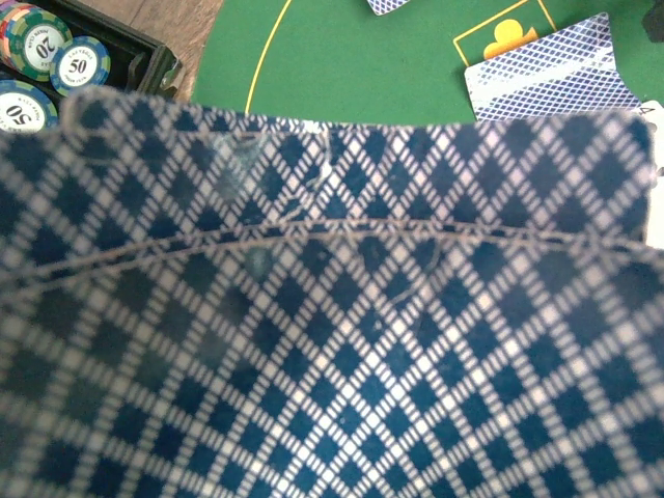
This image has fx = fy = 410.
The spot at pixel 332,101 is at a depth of 25.1 centimetres.
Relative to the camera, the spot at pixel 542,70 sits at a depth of 23.5 centimetres.
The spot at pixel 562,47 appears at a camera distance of 23.2 centimetres.
